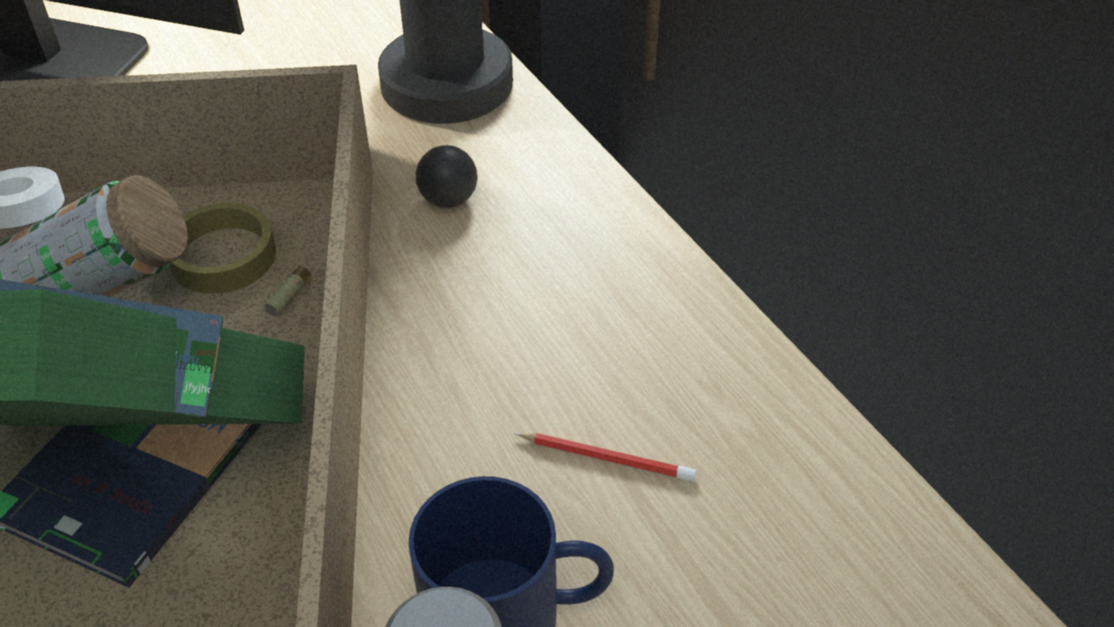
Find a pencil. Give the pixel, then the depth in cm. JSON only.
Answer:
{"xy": [610, 455], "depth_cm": 83.6}

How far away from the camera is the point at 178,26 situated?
1261mm

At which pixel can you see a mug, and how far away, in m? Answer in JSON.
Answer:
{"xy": [499, 550], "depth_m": 0.771}

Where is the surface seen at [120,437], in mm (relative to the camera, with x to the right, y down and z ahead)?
(-324, 92, 839)

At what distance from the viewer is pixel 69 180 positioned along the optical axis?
104.6 cm

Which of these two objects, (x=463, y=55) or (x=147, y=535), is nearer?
(x=147, y=535)

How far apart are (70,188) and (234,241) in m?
0.179

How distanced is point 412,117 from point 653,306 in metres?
0.345

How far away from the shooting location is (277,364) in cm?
76.1

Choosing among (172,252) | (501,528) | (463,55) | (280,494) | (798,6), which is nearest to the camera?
(501,528)

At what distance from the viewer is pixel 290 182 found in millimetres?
1066

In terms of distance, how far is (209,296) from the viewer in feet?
3.150

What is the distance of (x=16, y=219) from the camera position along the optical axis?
2.886 feet

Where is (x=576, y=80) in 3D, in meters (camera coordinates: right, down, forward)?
(0.036, -0.430, 2.086)

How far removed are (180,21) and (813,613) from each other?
0.791m

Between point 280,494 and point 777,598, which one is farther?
point 280,494

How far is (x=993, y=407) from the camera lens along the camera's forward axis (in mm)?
1907

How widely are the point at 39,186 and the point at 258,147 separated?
0.666 ft

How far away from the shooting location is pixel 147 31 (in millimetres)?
1254
